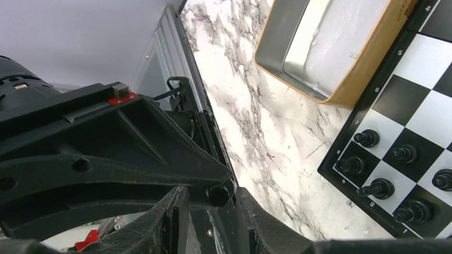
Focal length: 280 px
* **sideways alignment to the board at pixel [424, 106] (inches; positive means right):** 6.2
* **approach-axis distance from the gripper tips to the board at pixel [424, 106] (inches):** 3.1
